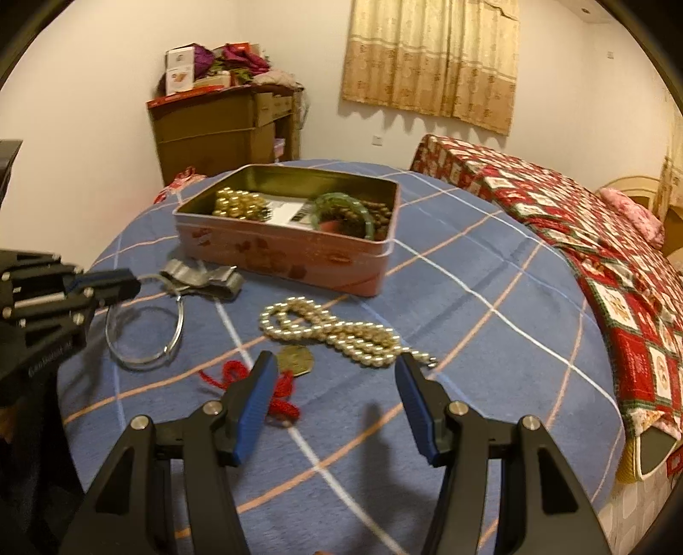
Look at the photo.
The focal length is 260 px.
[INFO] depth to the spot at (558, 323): 17.7 cm
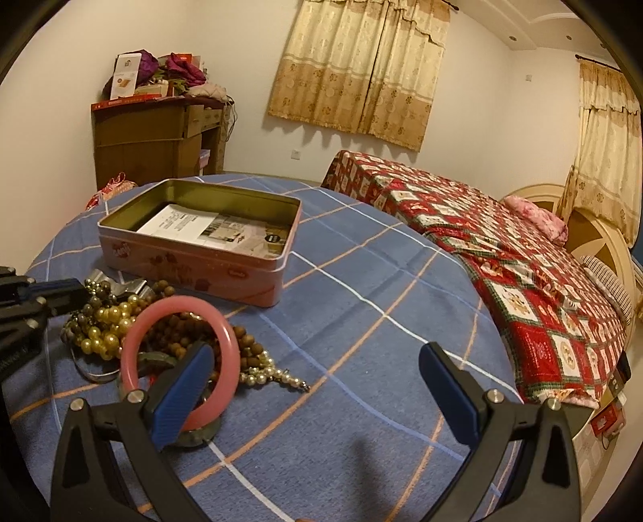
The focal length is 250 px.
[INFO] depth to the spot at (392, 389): 15.9 cm
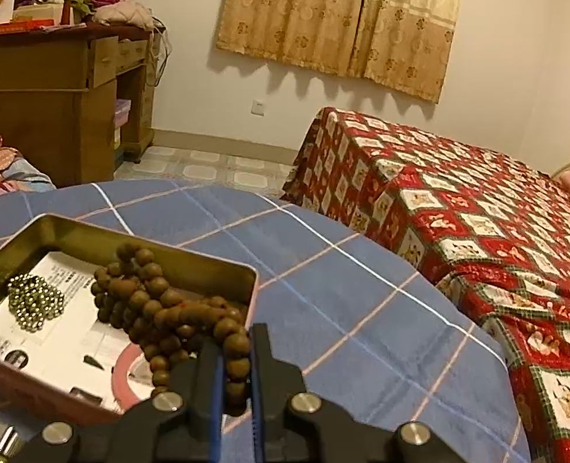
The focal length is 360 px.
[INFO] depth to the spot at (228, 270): 27.1 cm
